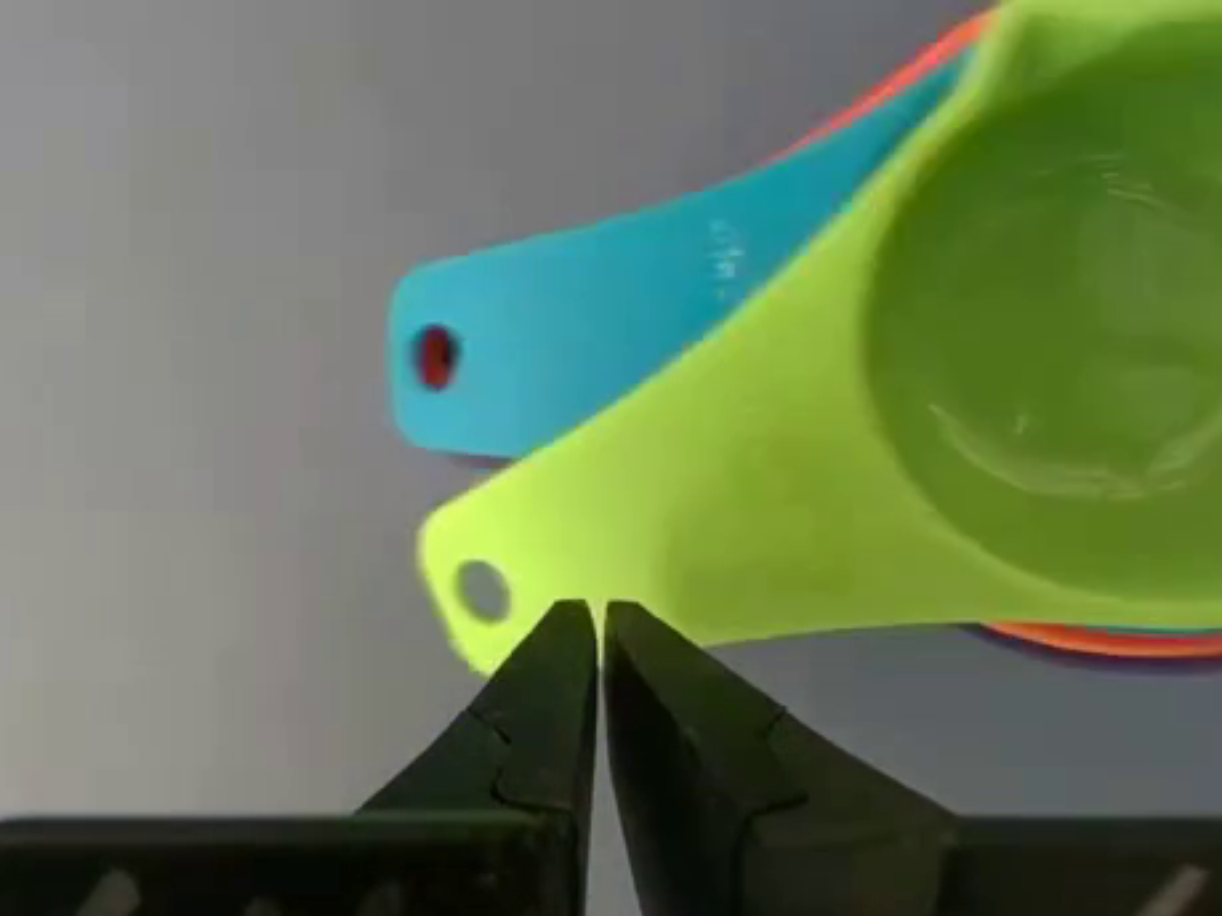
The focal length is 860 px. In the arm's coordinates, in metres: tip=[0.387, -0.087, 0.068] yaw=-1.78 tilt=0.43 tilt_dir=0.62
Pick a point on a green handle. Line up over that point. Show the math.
Green handle: at (589, 544)
Going straight down, the gripper lands at: (680, 562)
Error right in the picture ≈ -0.004 m
Error up in the picture ≈ 0.010 m
Picture right, in the arm's axes = (cos(yaw), sin(yaw)) = (cos(-1.78), sin(-1.78)) = (-0.208, -0.978)
Picture up, in the arm's axes = (-sin(yaw), cos(yaw)) = (0.978, -0.208)
Move = error right × picture right + error up × picture up = -0.004 × (-0.208, -0.978) + 0.010 × (0.978, -0.208) = (0.011, 0.002) m
New position = tip + move = (0.387, -0.087) + (0.011, 0.002) = (0.398, -0.085) m
Distance to move = √(0.011² + 0.002²) = 0.011 m
Lined up to begin with (within 0.02 m)? 0.011 < 0.02, so yes
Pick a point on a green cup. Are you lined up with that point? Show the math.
Green cup: at (1044, 294)
Going straight down, the gripper lands at: (680, 562)
Error right in the picture ≈ 0.053 m
Error up in the picture ≈ 0.044 m
Picture right, in the arm's axes = (cos(yaw), sin(yaw)) = (cos(-1.78), sin(-1.78)) = (-0.208, -0.978)
Picture up, in the arm's axes = (-sin(yaw), cos(yaw)) = (0.978, -0.208)
Move = error right × picture right + error up × picture up = 0.053 × (-0.208, -0.978) + 0.044 × (0.978, -0.208) = (0.032, -0.061) m
New position = tip + move = (0.387, -0.087) + (0.032, -0.061) = (0.419, -0.148) m
Distance to move = √(0.032² + (-0.061)²) = 0.069 m
Lined up (within 0.02 m)? 0.069 ≥ 0.02, so no
